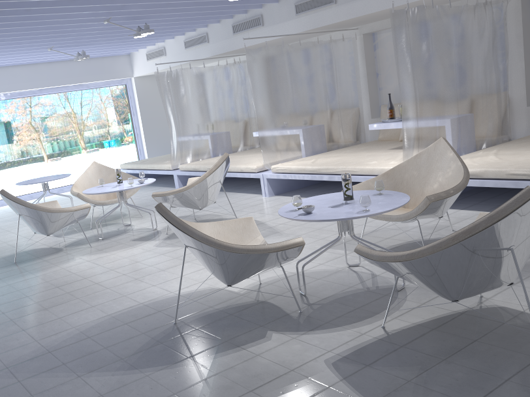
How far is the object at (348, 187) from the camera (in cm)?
368.5
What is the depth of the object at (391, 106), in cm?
673.0
